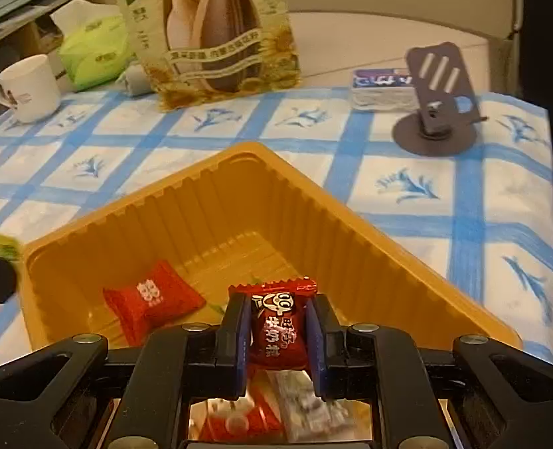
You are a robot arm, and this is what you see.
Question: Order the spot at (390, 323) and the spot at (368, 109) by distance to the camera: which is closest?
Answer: The spot at (390, 323).

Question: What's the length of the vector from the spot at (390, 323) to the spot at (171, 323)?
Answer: About 0.155 metres.

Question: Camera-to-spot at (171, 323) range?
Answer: About 0.351 metres.

